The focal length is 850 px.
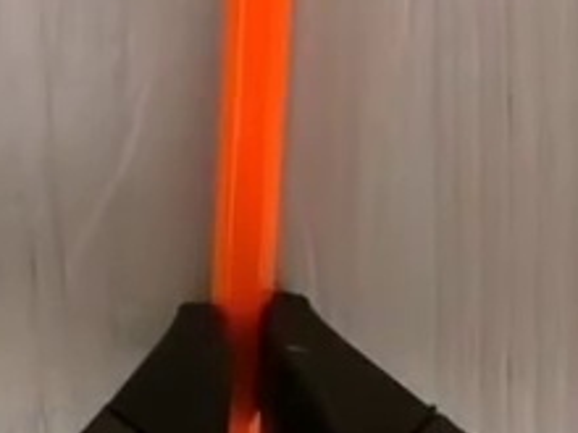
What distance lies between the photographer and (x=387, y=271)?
0.098 metres

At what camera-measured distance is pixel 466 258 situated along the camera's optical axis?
0.322 feet

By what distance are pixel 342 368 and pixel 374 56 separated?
3.3 cm

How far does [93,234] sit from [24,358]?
0.017m

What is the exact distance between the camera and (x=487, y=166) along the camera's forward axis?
0.315 feet

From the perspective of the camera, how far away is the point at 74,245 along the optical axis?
0.091 meters

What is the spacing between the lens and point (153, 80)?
0.088m

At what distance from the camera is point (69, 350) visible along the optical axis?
0.094 m

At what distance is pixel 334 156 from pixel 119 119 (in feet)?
0.078

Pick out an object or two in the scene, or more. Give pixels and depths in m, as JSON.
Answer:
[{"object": "orange pencil", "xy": [250, 64], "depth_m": 0.089}]

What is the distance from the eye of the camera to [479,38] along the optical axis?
9.3 centimetres

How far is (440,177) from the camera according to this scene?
96 mm

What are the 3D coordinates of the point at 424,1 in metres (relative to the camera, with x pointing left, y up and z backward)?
(-0.014, 0.023, -0.091)

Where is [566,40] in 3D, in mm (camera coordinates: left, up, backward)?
(-28, 18, -93)
